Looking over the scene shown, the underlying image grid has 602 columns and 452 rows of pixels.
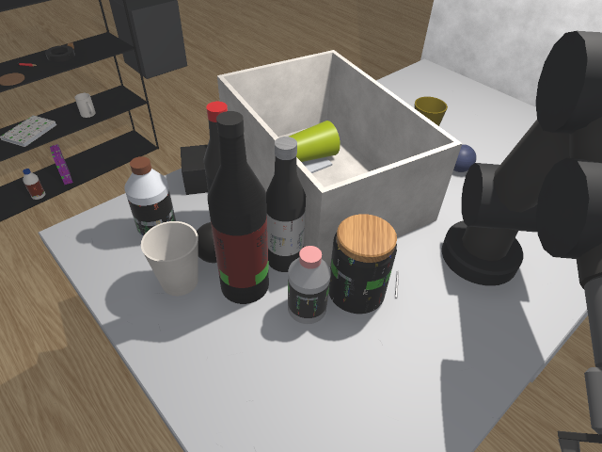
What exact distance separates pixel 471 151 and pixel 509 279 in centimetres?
29.4

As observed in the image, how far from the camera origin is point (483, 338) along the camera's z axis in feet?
2.188

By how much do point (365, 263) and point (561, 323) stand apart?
332 mm

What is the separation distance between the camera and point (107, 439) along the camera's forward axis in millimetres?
1423

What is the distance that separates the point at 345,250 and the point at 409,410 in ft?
0.726

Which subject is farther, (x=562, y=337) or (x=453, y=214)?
(x=453, y=214)

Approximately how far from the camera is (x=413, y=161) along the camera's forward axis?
2.253ft

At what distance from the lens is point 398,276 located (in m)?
0.741

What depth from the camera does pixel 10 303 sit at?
5.800 feet

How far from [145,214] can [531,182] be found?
1.845ft

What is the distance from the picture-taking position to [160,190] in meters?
0.719

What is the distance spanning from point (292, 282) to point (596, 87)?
40.5cm

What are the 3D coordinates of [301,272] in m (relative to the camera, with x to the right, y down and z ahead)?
(0.001, 0.063, 0.615)

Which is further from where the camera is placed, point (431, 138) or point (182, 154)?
point (182, 154)

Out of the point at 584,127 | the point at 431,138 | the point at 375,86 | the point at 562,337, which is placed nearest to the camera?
the point at 584,127

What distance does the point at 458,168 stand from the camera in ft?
3.018

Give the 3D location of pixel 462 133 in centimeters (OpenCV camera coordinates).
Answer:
(37.2, -21.4, 105.2)

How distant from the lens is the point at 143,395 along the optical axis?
152.7cm

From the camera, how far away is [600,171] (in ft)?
1.327

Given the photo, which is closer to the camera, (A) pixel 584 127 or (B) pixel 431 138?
(A) pixel 584 127

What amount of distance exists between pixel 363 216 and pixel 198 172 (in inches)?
13.68

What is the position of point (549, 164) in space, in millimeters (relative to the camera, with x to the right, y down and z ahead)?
(287, -71, 526)

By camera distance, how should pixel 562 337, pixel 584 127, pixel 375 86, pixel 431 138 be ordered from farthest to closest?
pixel 375 86
pixel 431 138
pixel 562 337
pixel 584 127
